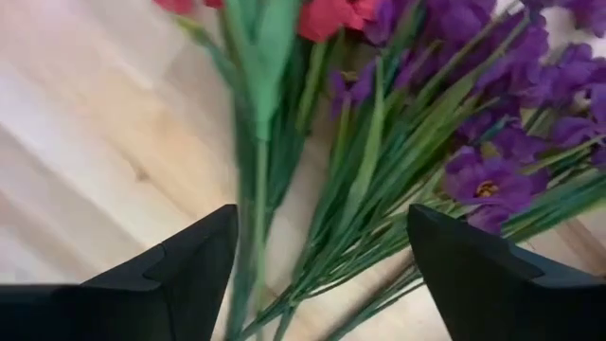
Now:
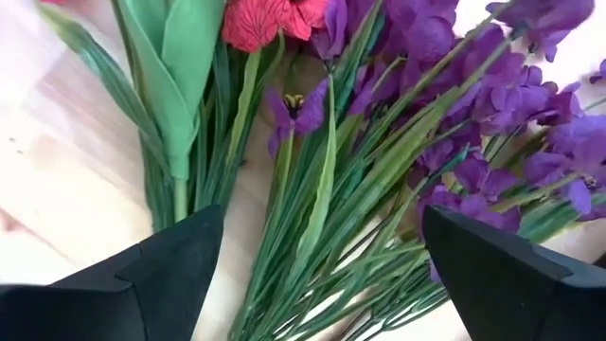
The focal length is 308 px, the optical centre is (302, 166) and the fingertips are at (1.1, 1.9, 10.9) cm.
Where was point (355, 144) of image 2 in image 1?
[399, 110]
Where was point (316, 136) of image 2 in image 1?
[367, 106]
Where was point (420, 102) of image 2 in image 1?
[455, 76]
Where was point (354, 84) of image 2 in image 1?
[399, 63]
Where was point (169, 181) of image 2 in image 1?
[253, 142]
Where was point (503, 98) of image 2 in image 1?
[537, 72]
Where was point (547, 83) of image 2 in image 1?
[597, 59]
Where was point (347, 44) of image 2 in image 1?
[392, 32]
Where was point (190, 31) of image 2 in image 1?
[276, 26]
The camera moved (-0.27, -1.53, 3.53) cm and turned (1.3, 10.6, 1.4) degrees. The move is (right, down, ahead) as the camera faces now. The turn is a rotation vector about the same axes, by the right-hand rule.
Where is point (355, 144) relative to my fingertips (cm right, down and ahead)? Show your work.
Same point in image 1: (399, 110)
Lens distortion: small
With the camera's turn undone = (399, 110) rotated by (-1.3, -10.6, -1.4) degrees = (338, 118)
Shift in y = 118 - 144 = -26 px
Pixels from centre = 118 - 166 = -48 px
Depth = (focal length * move down - pixels from centre * move ahead) / shift = (308 * (-1.53) - (-48) * 3.53) / (-26) = (-471.24 - (-169.44)) / (-26) = -301.8 / (-26) = 11.6 cm
Right of the camera = (x - centre x) * depth / focal length = (355 - 302) * 11.6 / 308 = 2.0 cm
Down from the camera = (y - centre y) * depth / focal length = (144 - 166) * 11.6 / 308 = -0.8 cm
From the fingertips = (right, down, depth) - fingertips = (2.0, -0.8, 11.6) - (1.1, 1.9, 10.9) = (0.9, -2.7, 0.7) cm
Between the fingers? no
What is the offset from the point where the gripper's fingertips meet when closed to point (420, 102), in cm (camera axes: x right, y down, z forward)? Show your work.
Same point in image 1: (455, 76)
Lens distortion: small
With the camera's turn undone = (455, 76) rotated by (-1.3, -10.6, -1.4) degrees = (387, 87)
Shift in x = 387 - 420 = -33 px
Pixels from centre = 387 - 302 = 85 px
Depth = (focal length * move right - pixels from centre * move ahead) / shift = (308 * (-0.27) - 85 * 3.53) / (-33) = (-83.16 - 300.05) / (-33) = -383.21 / (-33) = 11.6 cm
Right of the camera = (x - centre x) * depth / focal length = (420 - 302) * 11.6 / 308 = 4.4 cm
Down from the camera = (y - centre y) * depth / focal length = (102 - 166) * 11.6 / 308 = -2.4 cm
From the fingertips = (right, down, depth) - fingertips = (4.4, -2.4, 11.6) - (1.1, 1.9, 10.9) = (3.3, -4.3, 0.7) cm
Between the fingers? no
